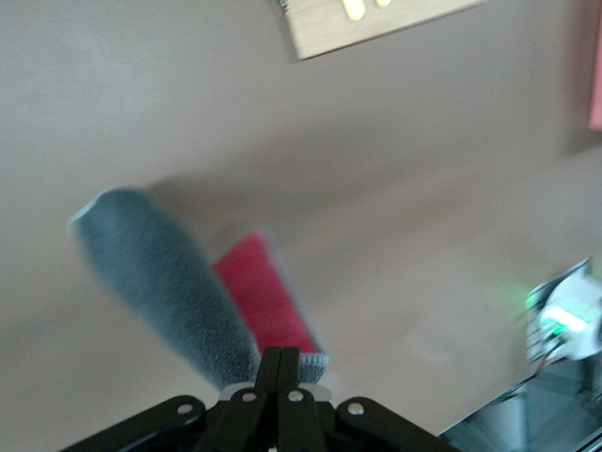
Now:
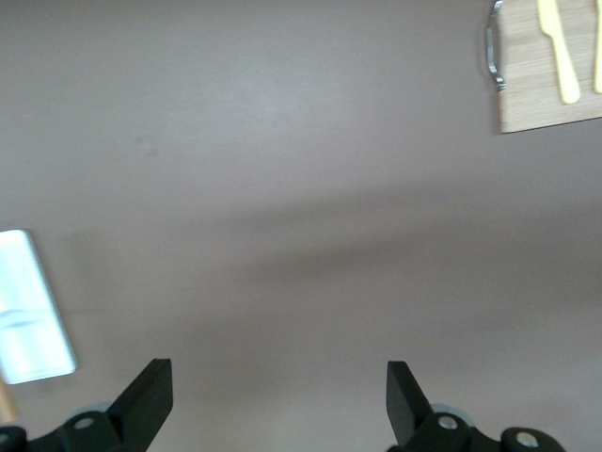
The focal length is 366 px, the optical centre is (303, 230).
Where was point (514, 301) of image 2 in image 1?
[351, 229]
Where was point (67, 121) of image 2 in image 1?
out of view
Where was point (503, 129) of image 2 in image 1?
[299, 56]
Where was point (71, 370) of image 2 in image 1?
out of view
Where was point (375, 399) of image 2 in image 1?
hidden
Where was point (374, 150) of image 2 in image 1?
[163, 98]
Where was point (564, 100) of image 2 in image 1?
[351, 17]
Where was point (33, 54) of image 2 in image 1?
out of view
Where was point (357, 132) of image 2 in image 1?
[136, 79]
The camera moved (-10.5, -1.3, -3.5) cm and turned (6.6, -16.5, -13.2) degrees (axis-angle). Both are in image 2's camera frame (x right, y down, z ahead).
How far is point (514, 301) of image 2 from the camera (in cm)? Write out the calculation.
Match in image 1: (351, 229)
Lens distortion: small
Without the rotation = (351, 229) rotated by (-6.6, 16.5, 13.2) degrees = (459, 298)
Disparity in x = 459 - 514 = -55 px
Pixels from centre = 459 - 303 = 156 px
Depth = (focal length * move right - pixels from centre * move ahead) / disparity = (366 * (-10.5) - 156 * (-3.5)) / (-55) = (-3843 - (-546)) / (-55) = -3297 / (-55) = 59.9 cm
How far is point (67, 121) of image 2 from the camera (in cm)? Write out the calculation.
Match in image 1: out of view, so can't triangulate
Depth by eye ~ 50.3 cm
